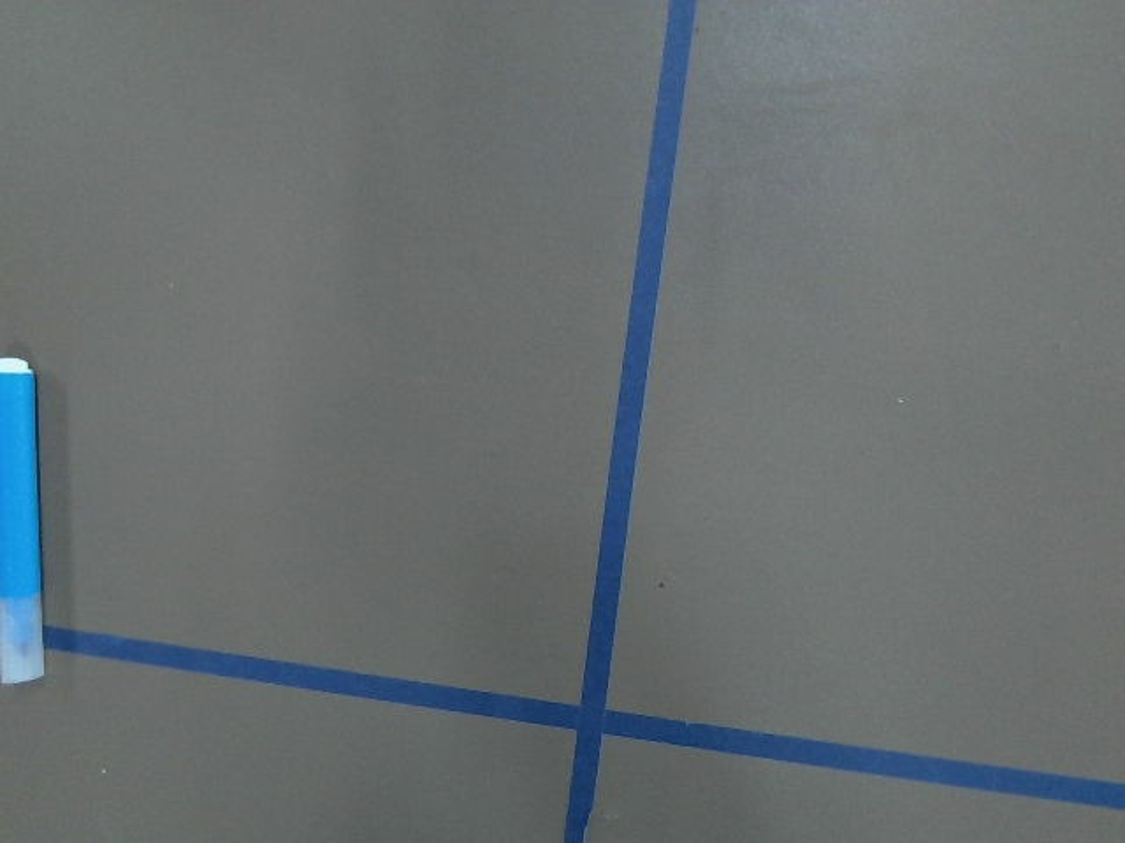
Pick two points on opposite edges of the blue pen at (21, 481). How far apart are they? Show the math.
Physical size ≈ 13.6 cm
Opposite edges: (21, 360), (21, 680)
Apparent size = 680 - 360 = 320 px
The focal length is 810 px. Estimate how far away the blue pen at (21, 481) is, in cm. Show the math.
Depth = focal length × physical size / apparent size = 810 × 13.6 / 320 = 34.4 cm
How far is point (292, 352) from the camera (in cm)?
33.1
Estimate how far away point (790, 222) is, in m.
0.310
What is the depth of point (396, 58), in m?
0.322
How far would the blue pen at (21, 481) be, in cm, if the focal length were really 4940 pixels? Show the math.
Depth = focal length × physical size / apparent size = 4940 × 13.6 / 320 = 209.9 cm
